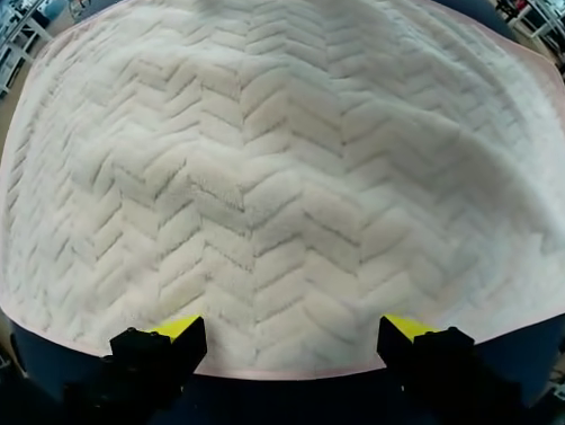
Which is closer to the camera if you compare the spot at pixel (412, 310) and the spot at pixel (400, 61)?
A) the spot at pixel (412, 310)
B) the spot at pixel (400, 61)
A)
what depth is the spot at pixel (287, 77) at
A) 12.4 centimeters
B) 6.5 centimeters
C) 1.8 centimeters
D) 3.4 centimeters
A)
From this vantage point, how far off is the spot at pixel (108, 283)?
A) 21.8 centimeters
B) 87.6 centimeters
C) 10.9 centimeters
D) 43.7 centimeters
C)
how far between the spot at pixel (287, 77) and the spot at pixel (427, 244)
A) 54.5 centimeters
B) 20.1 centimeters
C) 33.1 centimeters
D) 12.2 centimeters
D)
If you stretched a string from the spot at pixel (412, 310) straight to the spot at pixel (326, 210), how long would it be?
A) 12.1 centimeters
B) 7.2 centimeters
B)
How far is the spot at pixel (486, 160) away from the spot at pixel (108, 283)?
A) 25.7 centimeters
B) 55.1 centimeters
A)
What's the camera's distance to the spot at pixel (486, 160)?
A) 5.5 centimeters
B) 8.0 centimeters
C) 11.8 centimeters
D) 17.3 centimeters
C)
